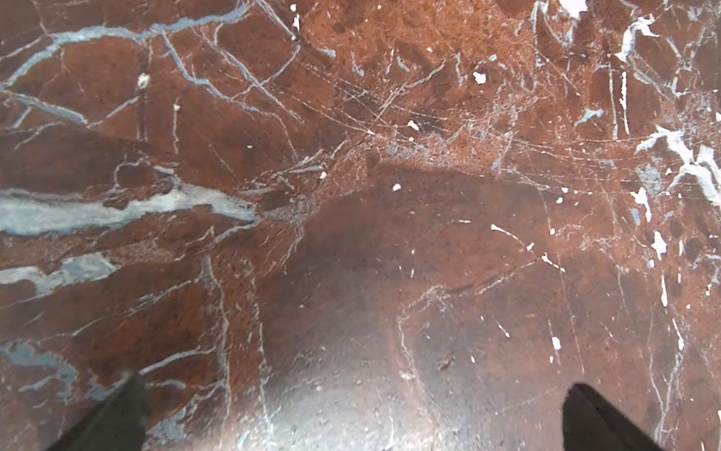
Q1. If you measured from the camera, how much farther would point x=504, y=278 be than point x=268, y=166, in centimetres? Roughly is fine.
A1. 4 cm

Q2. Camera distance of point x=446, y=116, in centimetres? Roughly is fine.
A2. 19 cm

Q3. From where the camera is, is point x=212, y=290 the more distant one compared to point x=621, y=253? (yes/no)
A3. No

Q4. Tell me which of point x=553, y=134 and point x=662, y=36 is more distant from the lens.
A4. Point x=662, y=36

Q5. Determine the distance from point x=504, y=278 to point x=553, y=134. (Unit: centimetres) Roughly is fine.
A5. 7 cm

